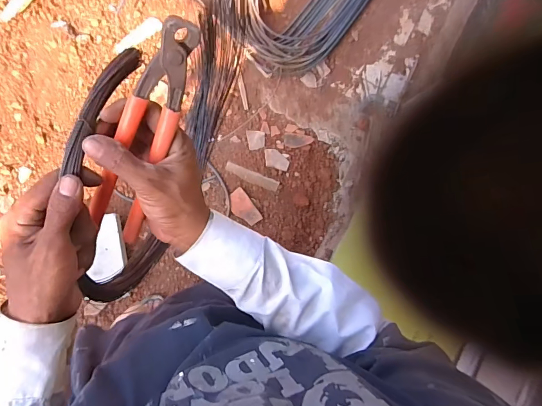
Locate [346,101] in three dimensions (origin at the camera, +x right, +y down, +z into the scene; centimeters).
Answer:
(30.6, -41.9, 160.8)

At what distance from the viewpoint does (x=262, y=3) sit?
1592 mm

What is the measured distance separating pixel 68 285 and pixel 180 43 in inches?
8.45

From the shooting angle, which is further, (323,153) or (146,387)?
(323,153)

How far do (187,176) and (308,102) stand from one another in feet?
4.307

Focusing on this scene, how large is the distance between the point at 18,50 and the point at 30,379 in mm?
1593

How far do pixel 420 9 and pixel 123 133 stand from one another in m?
1.744

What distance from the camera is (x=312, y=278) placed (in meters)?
0.407

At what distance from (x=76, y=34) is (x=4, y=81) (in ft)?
1.089

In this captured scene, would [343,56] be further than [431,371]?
Yes

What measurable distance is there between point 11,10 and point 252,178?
3.851 ft

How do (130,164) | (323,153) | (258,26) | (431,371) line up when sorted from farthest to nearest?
(323,153) → (258,26) → (431,371) → (130,164)

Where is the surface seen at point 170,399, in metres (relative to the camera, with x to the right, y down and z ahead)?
(-0.079, 0.154, 0.293)

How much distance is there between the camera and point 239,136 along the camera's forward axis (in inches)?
61.14

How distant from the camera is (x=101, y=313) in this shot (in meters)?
1.386

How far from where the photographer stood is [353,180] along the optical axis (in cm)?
161.7

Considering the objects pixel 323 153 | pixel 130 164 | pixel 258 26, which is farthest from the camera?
pixel 323 153

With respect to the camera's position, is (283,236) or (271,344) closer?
(271,344)

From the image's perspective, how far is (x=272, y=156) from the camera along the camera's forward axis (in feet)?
5.082

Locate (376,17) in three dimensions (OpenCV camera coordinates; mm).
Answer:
(438, -782, 1661)

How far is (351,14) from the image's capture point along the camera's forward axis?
5.314 feet

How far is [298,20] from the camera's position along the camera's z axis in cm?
158.4

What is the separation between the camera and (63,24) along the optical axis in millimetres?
1489
